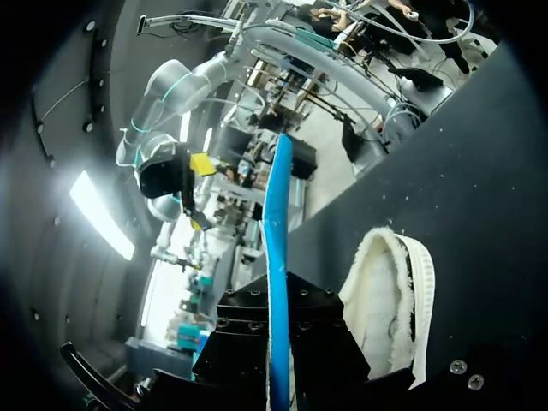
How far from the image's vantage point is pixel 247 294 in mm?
87

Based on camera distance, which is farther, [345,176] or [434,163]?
[345,176]

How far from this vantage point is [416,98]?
0.606 meters

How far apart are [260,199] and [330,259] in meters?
2.087

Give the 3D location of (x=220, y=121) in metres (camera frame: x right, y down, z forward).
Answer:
(-1.923, -2.842, 4.897)

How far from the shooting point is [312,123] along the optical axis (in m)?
3.012

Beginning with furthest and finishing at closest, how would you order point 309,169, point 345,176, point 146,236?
1. point 146,236
2. point 309,169
3. point 345,176

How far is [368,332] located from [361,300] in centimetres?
4.1

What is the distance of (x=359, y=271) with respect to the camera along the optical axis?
6.23 inches

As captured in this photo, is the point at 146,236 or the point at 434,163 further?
the point at 146,236

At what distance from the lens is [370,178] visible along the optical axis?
25.1 cm

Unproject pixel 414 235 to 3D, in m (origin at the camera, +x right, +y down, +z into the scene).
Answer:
(0.142, 0.024, 0.155)

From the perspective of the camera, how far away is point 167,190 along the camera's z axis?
10.91 inches

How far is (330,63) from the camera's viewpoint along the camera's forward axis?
61.4 centimetres

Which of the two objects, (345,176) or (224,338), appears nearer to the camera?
(224,338)

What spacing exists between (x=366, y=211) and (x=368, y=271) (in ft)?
0.314

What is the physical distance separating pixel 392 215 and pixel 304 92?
3.836 feet

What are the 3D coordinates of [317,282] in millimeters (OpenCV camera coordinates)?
(59, 119, 285)

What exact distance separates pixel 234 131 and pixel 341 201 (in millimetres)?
2163

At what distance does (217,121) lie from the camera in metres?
4.839

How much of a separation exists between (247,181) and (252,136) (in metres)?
0.641

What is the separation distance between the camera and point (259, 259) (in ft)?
2.054

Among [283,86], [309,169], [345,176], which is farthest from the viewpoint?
[283,86]
